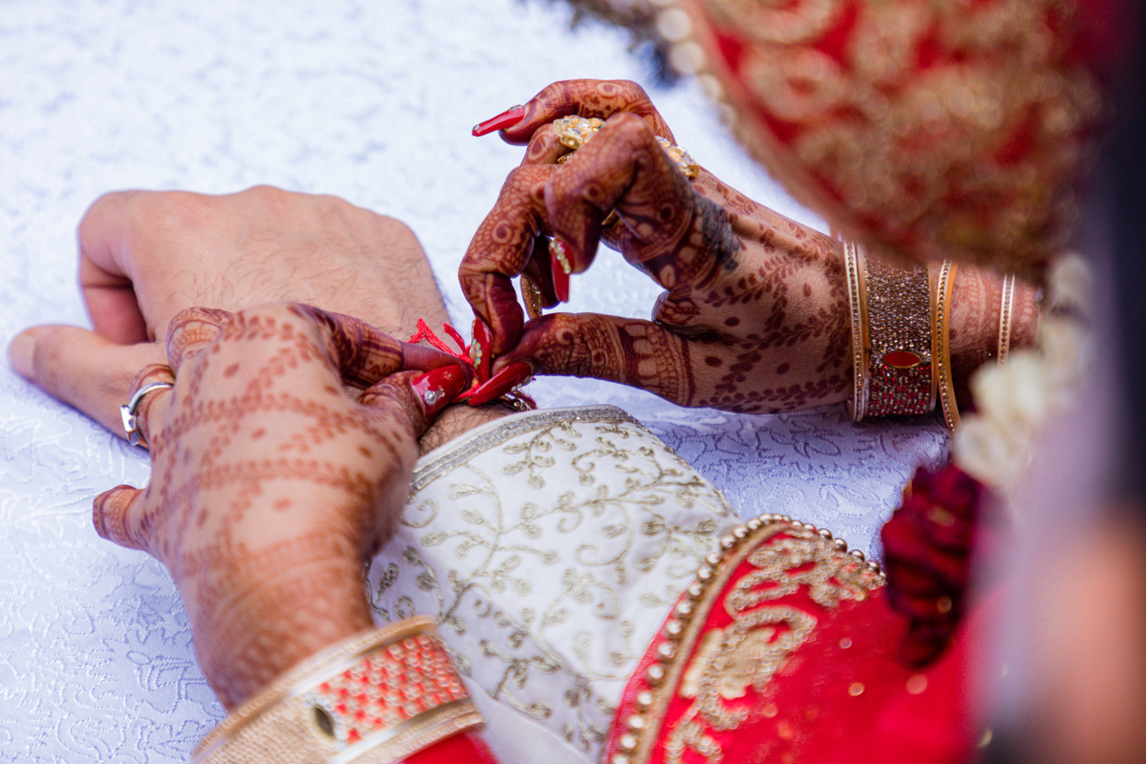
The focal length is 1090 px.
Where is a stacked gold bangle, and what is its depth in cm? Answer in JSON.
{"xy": [905, 338], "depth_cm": 41.8}
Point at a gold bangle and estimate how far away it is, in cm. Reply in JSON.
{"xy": [858, 331], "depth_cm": 41.9}
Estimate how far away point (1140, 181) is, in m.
0.186
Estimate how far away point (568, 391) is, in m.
0.524
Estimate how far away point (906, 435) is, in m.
0.479
